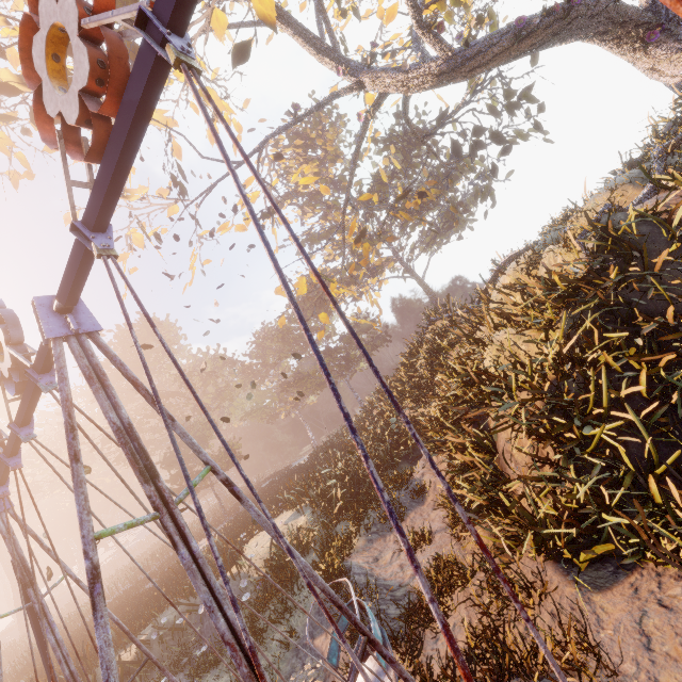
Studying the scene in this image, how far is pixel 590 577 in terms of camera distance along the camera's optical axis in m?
4.95

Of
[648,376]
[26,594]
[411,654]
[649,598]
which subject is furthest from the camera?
[26,594]

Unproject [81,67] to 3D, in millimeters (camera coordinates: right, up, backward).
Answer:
(-1562, 1645, -2053)

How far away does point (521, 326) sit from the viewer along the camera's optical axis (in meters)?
8.36

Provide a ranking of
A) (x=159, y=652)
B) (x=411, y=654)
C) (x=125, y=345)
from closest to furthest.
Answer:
(x=411, y=654), (x=159, y=652), (x=125, y=345)

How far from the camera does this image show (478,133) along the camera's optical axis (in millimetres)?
16938

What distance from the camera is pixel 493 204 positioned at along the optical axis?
2231 centimetres

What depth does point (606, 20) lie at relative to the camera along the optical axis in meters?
10.7

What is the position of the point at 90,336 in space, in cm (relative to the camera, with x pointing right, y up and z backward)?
(-227, 4, -308)

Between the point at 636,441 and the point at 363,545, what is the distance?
25.8 feet

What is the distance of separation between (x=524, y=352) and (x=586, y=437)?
204 cm

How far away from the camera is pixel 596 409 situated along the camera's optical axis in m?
6.03

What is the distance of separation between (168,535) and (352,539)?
31.4 ft

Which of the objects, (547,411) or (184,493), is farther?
(547,411)

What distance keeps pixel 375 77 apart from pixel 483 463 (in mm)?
12797

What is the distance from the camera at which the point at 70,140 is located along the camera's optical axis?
2383 millimetres

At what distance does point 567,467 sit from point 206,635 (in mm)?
11985

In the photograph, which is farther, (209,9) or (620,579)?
(209,9)

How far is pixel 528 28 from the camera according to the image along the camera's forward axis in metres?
9.80

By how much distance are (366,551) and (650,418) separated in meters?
8.10

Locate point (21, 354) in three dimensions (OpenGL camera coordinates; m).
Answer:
(-3.45, -0.14, -3.68)

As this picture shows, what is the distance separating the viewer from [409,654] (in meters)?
5.38
